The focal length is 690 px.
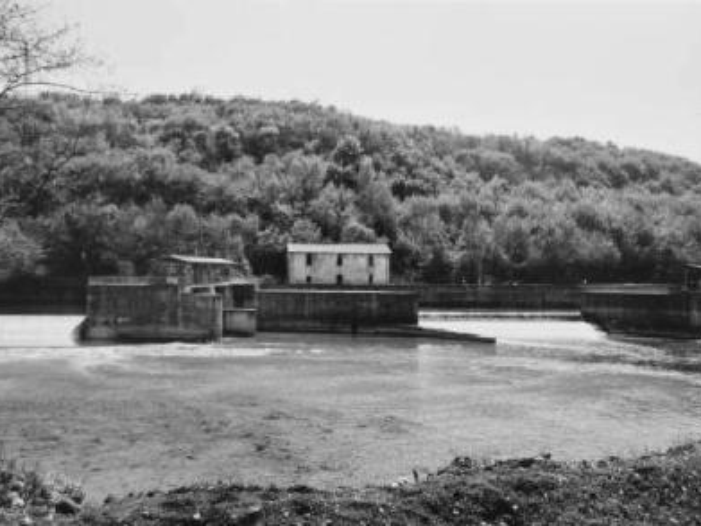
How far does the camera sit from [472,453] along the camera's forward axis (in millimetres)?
12902

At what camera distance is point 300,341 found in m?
35.4

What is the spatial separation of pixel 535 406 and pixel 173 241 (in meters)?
47.4

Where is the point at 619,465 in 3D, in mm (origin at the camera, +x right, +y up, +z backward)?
(2856, -2155, -7437)

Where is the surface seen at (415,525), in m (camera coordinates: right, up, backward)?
(0.49, -2.00, -5.29)

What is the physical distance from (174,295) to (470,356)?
49.6 feet

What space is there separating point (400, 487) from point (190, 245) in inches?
2229

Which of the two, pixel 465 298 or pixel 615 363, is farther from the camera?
pixel 465 298

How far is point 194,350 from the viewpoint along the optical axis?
3071 centimetres

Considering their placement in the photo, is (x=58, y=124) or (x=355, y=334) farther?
(x=355, y=334)

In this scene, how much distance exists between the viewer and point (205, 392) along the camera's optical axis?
63.6ft

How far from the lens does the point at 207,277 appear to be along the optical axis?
41041mm

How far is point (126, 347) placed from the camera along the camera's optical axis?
104 feet

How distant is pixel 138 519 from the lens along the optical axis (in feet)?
17.2

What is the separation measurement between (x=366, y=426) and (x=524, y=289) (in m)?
34.9

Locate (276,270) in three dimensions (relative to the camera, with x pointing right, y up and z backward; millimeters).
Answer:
(-6982, -685, -65256)

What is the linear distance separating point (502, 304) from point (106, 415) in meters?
35.5

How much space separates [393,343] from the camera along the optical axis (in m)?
35.5

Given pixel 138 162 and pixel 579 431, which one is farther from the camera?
pixel 138 162

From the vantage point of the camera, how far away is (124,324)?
34.4 m

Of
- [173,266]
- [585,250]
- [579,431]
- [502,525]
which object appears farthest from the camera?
[585,250]

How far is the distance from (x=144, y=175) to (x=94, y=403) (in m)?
61.1

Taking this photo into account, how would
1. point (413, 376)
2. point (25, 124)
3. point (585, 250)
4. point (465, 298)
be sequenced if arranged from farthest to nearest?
1. point (585, 250)
2. point (465, 298)
3. point (413, 376)
4. point (25, 124)
